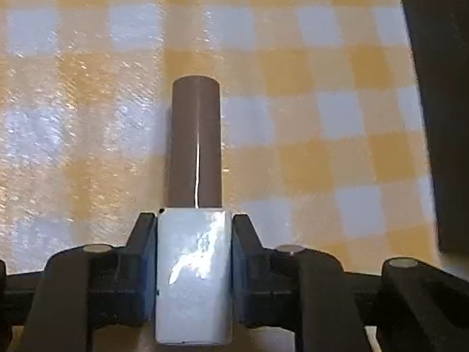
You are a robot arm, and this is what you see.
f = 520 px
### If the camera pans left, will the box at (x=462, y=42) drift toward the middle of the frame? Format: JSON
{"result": "no"}

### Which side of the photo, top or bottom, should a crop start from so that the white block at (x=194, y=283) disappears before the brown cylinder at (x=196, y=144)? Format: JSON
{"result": "bottom"}

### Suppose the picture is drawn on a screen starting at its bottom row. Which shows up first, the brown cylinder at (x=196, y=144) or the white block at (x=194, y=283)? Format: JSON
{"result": "the white block"}

